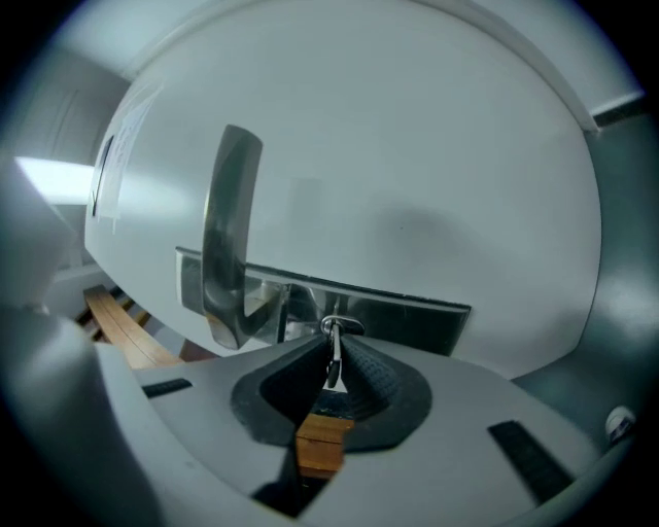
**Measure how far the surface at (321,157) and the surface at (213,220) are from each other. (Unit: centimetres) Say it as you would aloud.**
ten centimetres

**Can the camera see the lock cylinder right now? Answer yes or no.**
yes

